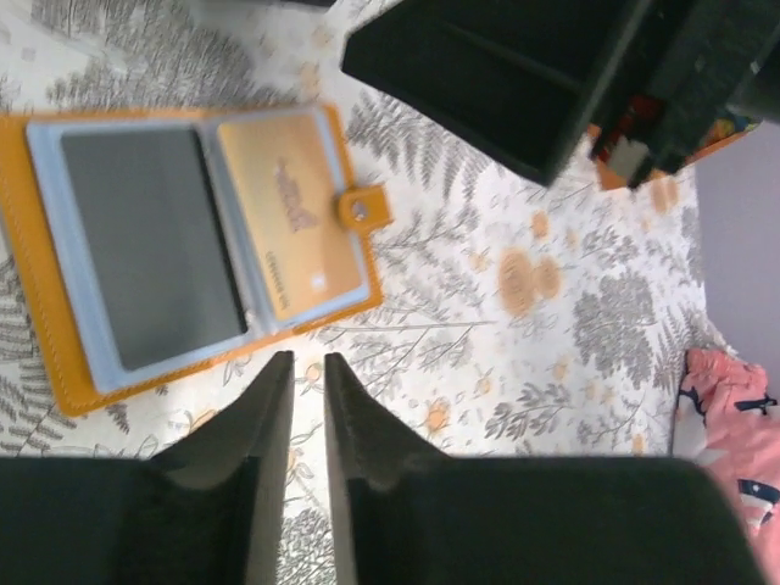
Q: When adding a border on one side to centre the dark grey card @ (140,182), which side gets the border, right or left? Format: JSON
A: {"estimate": "left"}
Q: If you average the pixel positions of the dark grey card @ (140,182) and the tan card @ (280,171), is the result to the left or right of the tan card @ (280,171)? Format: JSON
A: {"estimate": "left"}
